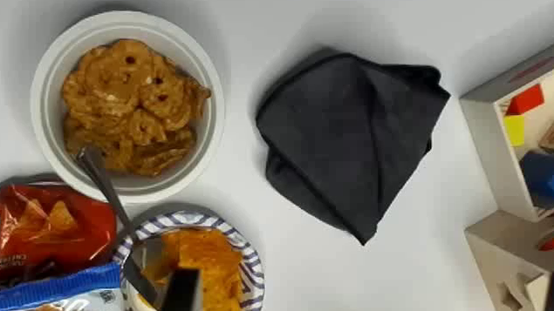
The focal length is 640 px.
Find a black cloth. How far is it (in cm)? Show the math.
Pixel: (347, 115)
Edge pixels: (295, 203), (385, 66)
Size in the image = √((385 - 295)² + (203 - 66)²) = 164 px
Physical size ≈ 14.5 cm
Depth = focal length · physical size / size in the image = 640 · 14.5 / 164 = 56.6 cm
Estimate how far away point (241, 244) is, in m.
0.59
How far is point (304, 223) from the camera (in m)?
0.64
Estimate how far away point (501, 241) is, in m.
0.62
